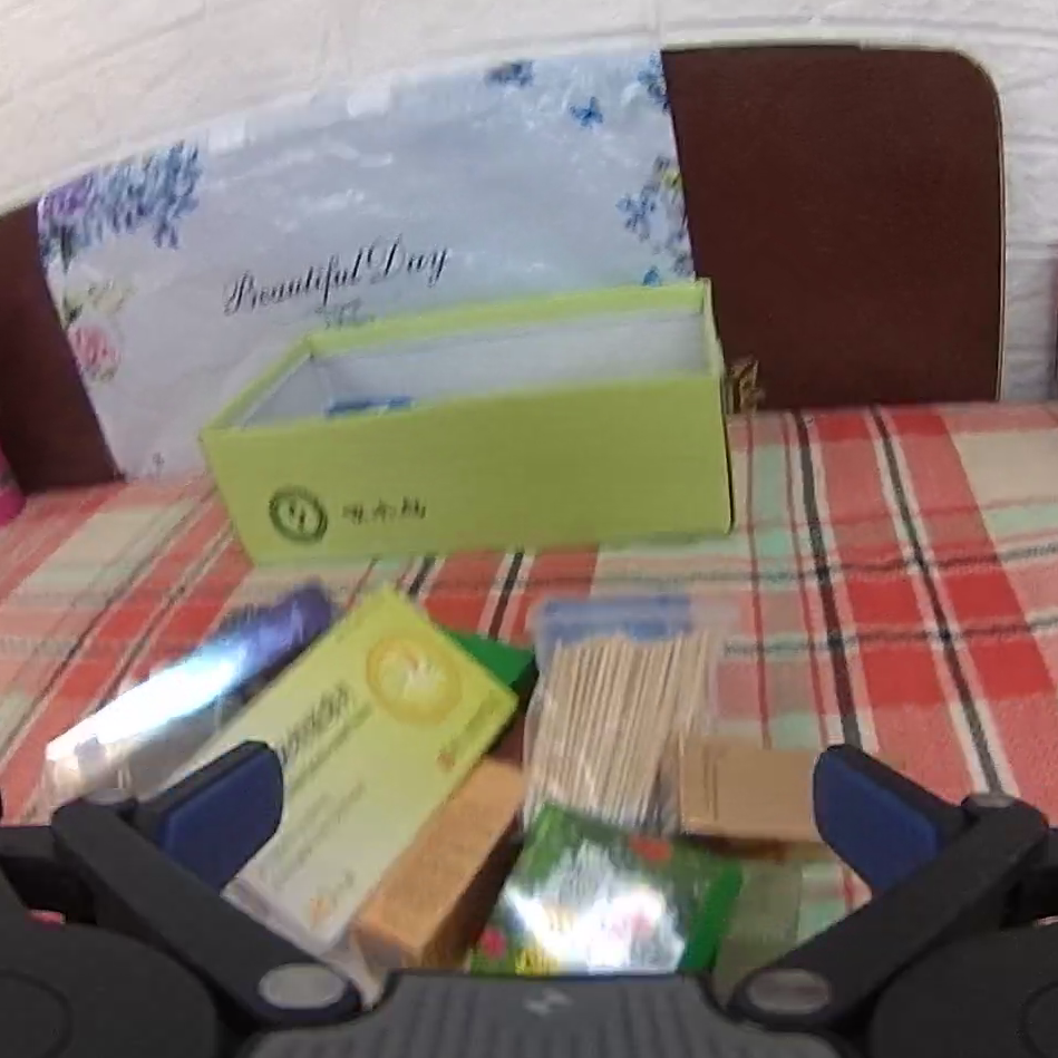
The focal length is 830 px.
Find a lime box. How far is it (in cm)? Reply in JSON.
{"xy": [476, 473], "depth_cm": 41.5}
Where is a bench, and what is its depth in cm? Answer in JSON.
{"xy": [1045, 629], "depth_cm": 31.9}
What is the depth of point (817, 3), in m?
0.42
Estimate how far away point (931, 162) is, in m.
0.44
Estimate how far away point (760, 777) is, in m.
0.24
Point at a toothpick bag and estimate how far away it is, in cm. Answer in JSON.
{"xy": [621, 707], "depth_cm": 27.5}
